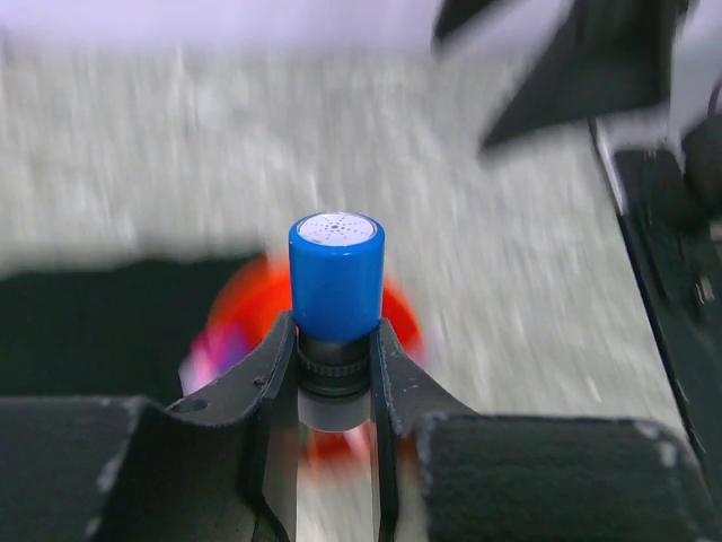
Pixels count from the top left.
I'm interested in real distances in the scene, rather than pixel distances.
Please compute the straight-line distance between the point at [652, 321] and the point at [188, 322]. It comes to 43 cm.
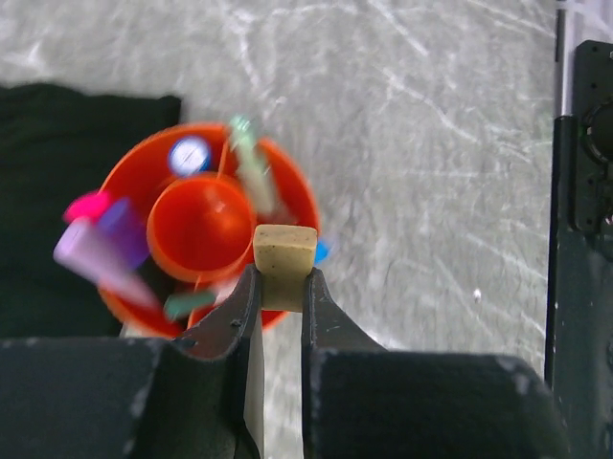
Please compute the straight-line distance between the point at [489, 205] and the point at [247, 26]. It comes to 29 cm.
